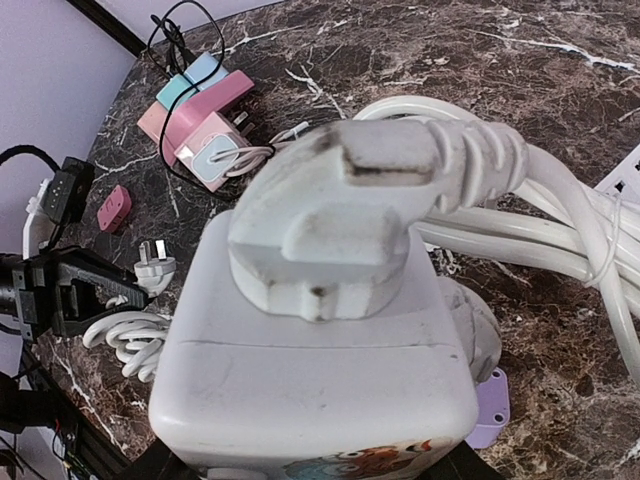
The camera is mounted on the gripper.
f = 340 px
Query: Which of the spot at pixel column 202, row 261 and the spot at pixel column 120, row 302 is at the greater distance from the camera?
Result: the spot at pixel column 120, row 302
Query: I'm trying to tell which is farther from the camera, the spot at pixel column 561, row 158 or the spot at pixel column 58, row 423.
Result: the spot at pixel column 58, row 423
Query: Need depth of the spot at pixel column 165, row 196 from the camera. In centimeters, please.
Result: approximately 42.4 cm
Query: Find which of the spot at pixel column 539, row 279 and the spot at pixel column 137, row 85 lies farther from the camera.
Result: the spot at pixel column 137, row 85
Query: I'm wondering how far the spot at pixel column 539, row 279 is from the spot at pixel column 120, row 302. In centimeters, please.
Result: approximately 33.0 cm
